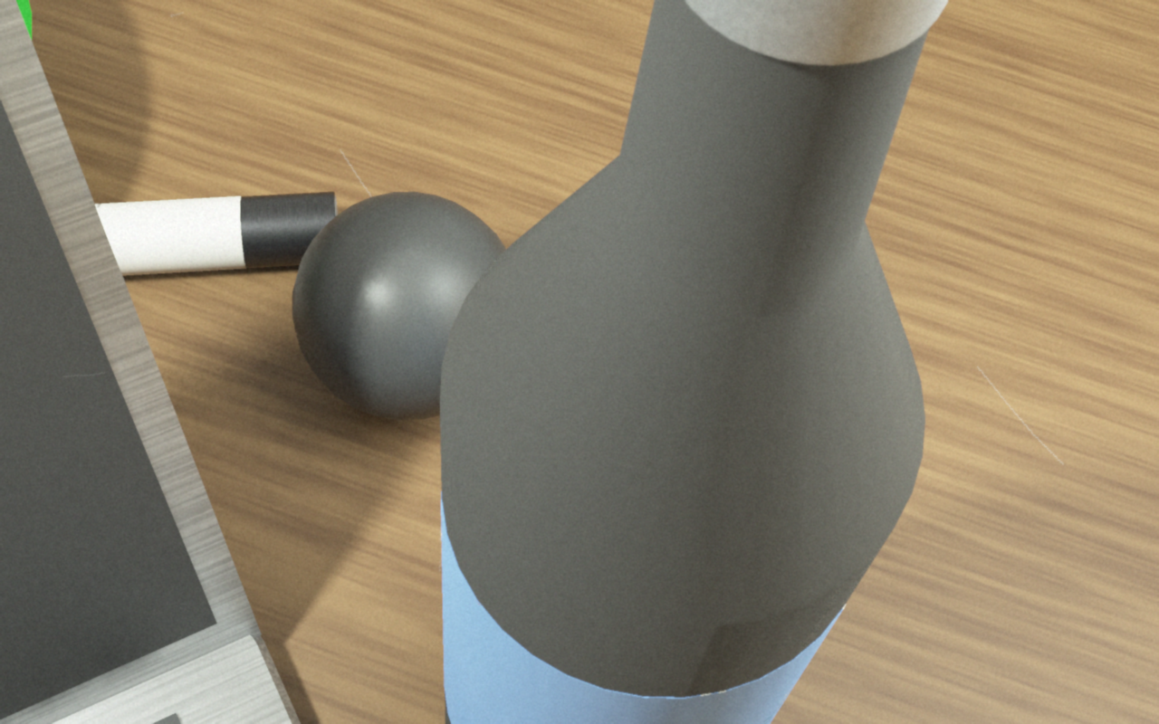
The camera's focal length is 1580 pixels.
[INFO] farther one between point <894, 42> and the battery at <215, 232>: the battery at <215, 232>
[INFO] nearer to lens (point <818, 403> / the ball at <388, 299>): point <818, 403>
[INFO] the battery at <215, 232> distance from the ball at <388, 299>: 7.9 centimetres
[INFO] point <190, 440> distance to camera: 43.9 centimetres
